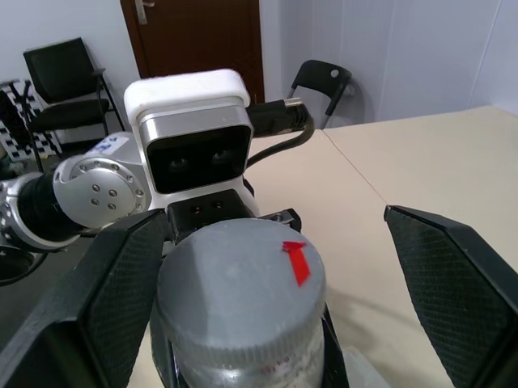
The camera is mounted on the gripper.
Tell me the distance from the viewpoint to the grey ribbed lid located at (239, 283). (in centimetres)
7.8 centimetres or so.
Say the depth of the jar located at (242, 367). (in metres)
I'd say 0.068 metres.
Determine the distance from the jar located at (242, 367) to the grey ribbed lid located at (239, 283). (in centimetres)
Roughly 1.8 centimetres.
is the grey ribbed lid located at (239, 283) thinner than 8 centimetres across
Yep
